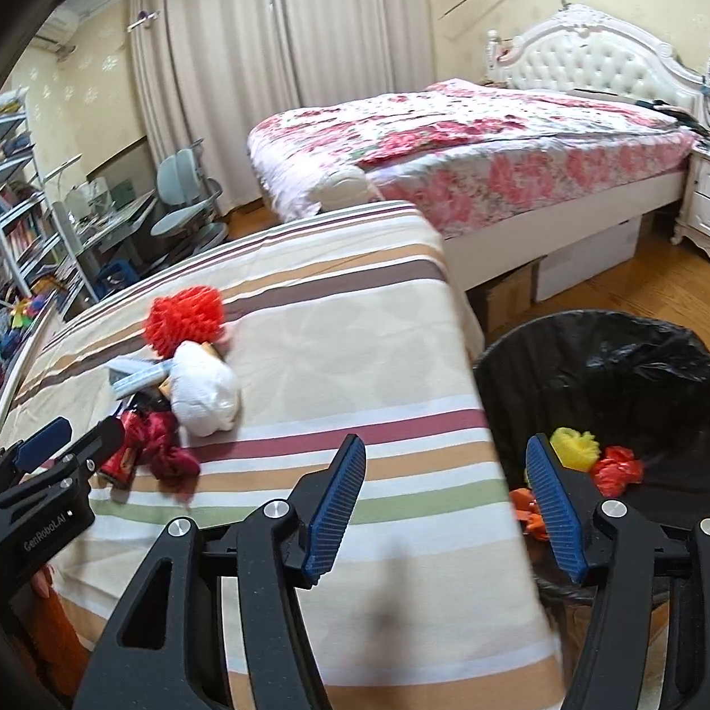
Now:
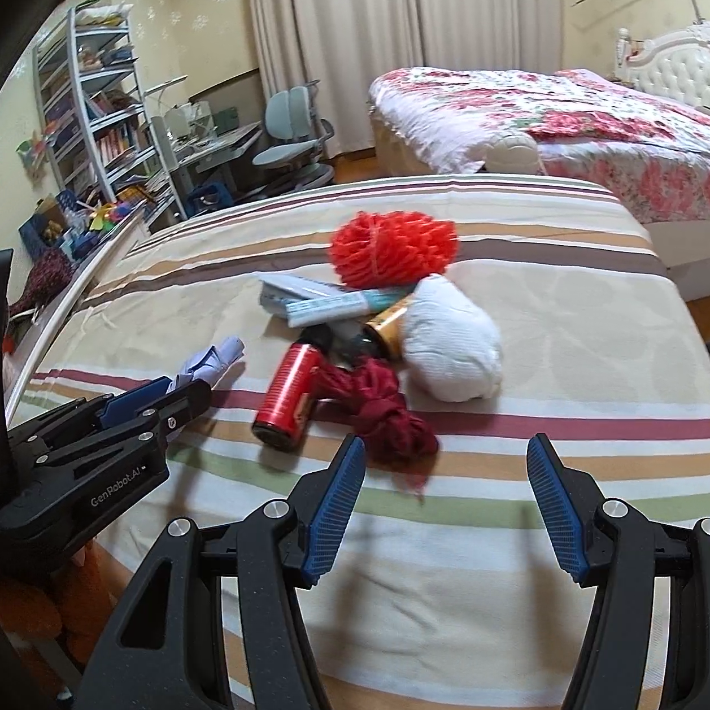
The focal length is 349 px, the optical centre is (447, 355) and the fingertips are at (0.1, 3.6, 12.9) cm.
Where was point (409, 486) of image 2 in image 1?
[183, 502]
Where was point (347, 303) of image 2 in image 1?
[149, 373]
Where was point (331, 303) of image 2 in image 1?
[140, 376]
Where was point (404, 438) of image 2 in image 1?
[164, 467]
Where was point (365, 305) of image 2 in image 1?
[162, 372]
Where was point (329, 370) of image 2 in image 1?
[136, 426]
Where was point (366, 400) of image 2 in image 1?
[148, 444]
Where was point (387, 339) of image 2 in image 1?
[167, 397]
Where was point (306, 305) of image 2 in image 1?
[124, 381]
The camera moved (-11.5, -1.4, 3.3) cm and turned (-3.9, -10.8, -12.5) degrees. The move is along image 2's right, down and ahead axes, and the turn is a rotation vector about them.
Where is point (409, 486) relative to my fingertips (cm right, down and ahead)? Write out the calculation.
In image 1: (183, 502)
Lens distortion: too large to triangulate
Estimated depth: about 13.7 cm
Right of the camera: about -1.5 cm
Down from the camera: about 5.5 cm
From the fingertips = (right, down, depth) - fingertips = (-1.5, 5.5, 13.7) - (0.1, 3.6, 12.9) = (-1.6, 1.9, 0.8) cm
Would closing now pinch that exact spot? no
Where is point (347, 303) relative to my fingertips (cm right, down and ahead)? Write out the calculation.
In image 1: (149, 373)
Lens distortion: too large to triangulate
Estimated depth: about 18.3 cm
Right of the camera: about -5.4 cm
Down from the camera: about -2.8 cm
From the fingertips = (right, down, depth) - fingertips = (-5.4, -2.8, 18.3) - (0.1, 3.6, 12.9) = (-5.5, -6.4, 5.4) cm
Would closing now pinch that exact spot? no
